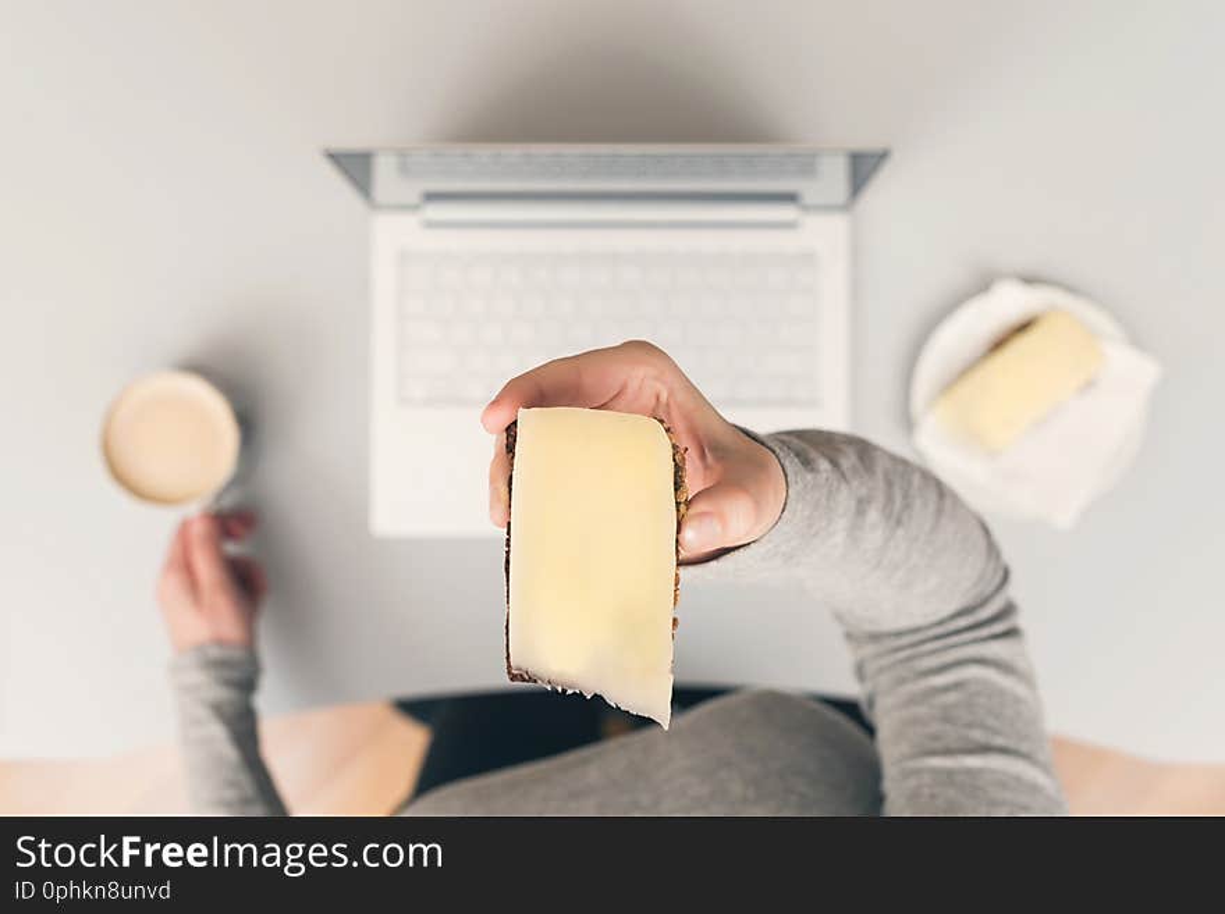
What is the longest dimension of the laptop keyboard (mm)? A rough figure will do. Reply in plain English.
The object referred to as the laptop keyboard is roughly 267mm long.
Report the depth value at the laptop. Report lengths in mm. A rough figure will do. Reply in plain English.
Measured from the camera, the laptop is 805mm away.
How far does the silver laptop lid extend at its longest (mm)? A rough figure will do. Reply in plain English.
Based on the photo, the length of the silver laptop lid is estimated at 335mm.
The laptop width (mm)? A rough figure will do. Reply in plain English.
Side to side, the width of the laptop is about 315mm.
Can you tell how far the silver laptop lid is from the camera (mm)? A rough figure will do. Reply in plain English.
The z-distance from the camera to the silver laptop lid is 787mm.
